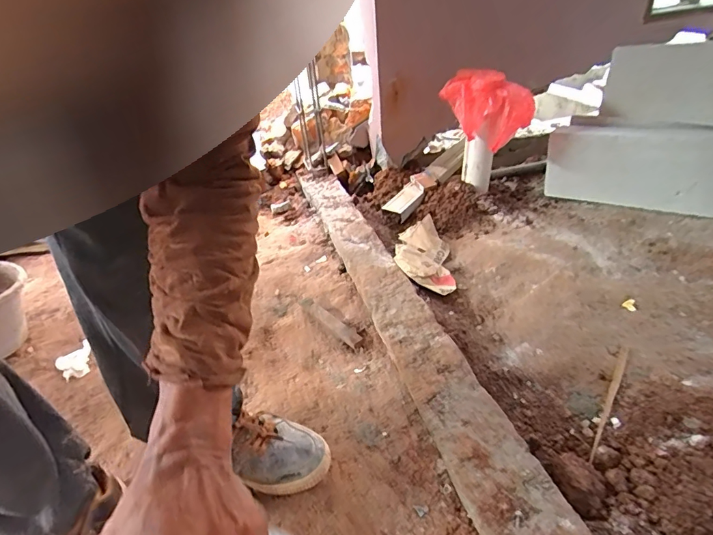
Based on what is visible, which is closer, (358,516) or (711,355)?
(358,516)

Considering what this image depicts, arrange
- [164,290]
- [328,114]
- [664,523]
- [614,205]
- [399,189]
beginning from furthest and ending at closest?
[328,114]
[399,189]
[614,205]
[664,523]
[164,290]

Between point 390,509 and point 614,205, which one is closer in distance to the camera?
point 390,509

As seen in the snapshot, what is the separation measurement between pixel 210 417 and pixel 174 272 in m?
0.110

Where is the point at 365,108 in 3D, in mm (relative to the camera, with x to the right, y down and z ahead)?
(30, -565, 1546)

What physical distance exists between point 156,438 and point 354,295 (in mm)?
758

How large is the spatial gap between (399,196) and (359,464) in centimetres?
91.2

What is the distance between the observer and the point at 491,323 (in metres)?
0.956

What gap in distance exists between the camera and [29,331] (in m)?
1.059

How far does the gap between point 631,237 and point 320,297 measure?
2.666 feet

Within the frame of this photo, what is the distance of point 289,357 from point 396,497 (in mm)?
357

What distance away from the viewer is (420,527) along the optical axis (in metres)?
0.614

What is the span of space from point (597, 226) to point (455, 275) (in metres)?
0.440

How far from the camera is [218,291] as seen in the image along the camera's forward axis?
325 mm

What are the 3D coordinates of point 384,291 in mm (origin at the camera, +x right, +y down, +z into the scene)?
(65, 54, 993)

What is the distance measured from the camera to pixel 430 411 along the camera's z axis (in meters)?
0.732

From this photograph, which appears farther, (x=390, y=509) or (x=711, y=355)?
(x=711, y=355)

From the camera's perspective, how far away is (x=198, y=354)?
30.6cm

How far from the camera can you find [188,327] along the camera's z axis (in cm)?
31.1

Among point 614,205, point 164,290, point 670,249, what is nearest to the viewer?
point 164,290

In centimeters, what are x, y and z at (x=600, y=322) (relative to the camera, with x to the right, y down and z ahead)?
(50.4, 11.3, 89.7)

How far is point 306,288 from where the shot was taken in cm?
108.7

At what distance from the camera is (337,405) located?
77.5 centimetres
